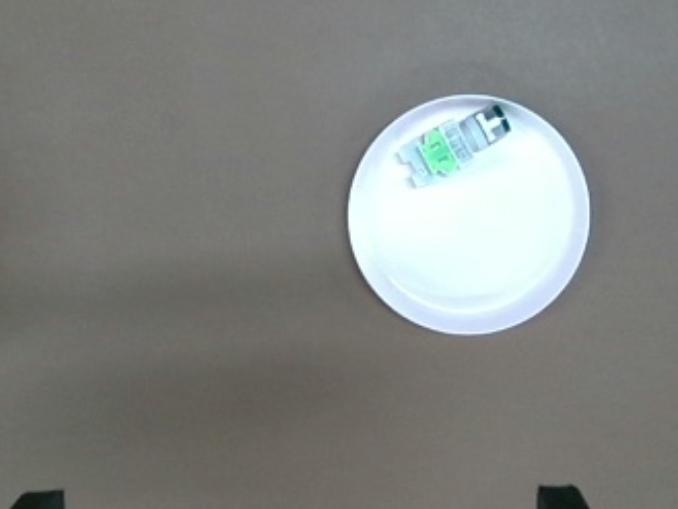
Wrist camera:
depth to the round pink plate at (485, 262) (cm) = 63.0
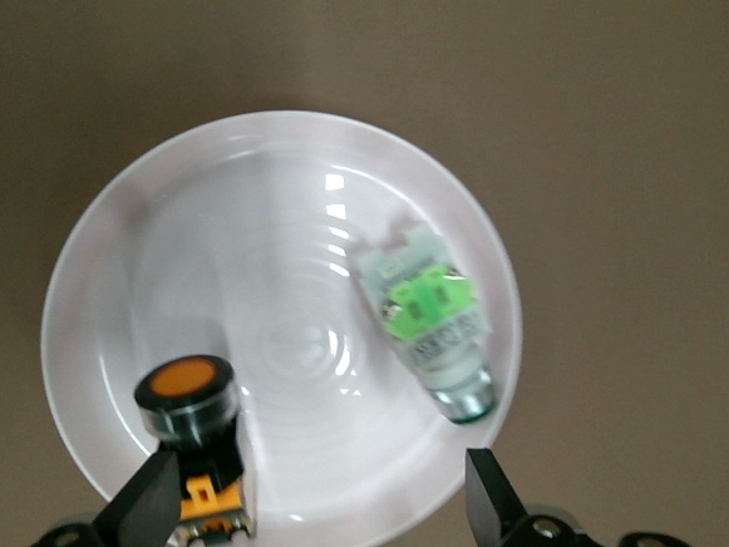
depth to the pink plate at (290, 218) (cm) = 19.5
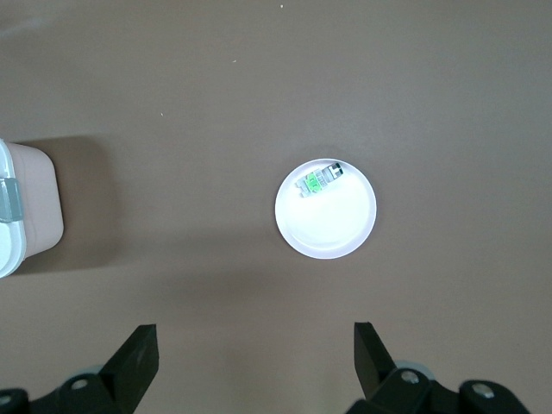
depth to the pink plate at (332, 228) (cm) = 63.0
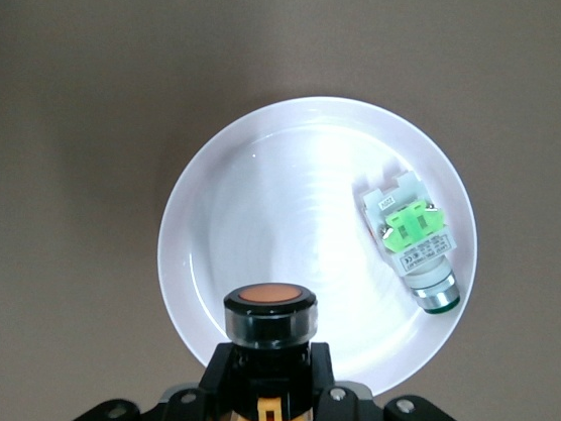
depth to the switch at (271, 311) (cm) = 12.7
